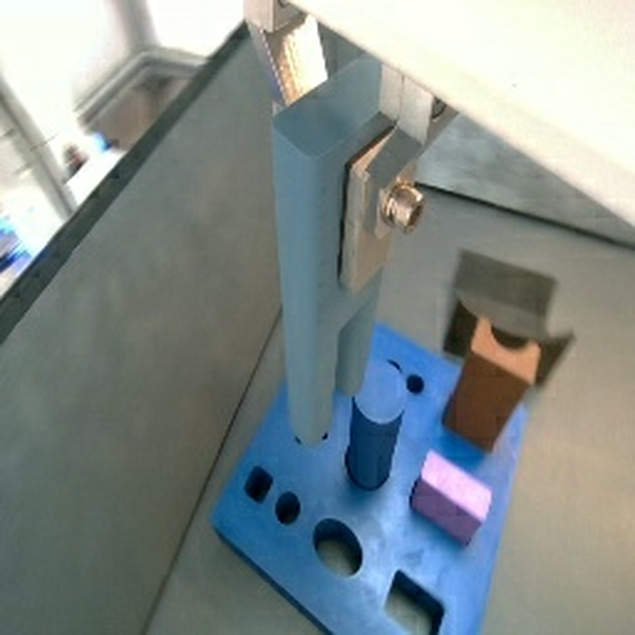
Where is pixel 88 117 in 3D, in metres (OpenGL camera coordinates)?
(-0.477, 0.326, -0.826)

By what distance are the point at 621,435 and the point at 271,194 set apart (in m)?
0.467

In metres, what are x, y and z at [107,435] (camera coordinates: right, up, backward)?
(-0.185, -0.079, -0.352)

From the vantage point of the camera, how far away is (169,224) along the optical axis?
42.5cm

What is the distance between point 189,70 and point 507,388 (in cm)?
93.2

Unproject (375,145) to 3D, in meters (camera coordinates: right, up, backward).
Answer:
(0.022, 0.043, -0.127)

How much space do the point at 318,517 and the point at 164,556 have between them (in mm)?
155

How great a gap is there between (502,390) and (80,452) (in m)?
0.359

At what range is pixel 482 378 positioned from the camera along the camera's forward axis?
31.7 centimetres

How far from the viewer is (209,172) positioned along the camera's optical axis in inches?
18.51

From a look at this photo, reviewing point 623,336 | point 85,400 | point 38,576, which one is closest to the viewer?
point 38,576

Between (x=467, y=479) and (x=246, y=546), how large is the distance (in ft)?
0.625

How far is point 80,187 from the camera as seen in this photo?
51.1cm

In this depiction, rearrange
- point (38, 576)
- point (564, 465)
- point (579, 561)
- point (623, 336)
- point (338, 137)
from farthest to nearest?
1. point (623, 336)
2. point (564, 465)
3. point (579, 561)
4. point (38, 576)
5. point (338, 137)

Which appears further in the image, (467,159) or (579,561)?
(467,159)

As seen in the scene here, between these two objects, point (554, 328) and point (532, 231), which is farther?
point (532, 231)

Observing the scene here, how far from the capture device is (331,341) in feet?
0.599

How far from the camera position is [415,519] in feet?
1.128

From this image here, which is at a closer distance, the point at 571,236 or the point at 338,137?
the point at 338,137

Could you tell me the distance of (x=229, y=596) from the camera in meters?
0.364

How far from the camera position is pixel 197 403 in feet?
1.367

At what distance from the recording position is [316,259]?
145 mm

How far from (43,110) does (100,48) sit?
54.0 cm
